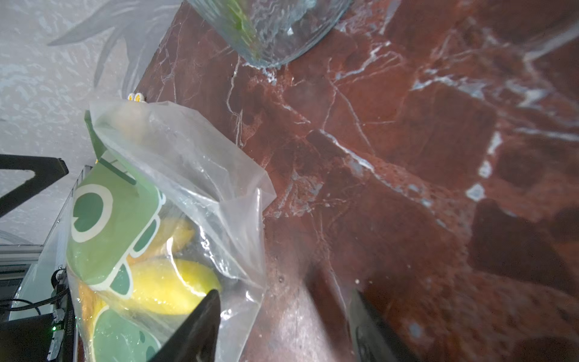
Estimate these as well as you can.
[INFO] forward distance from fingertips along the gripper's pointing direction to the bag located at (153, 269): 3.0 centimeters
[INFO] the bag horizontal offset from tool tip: Left 8.3 centimeters
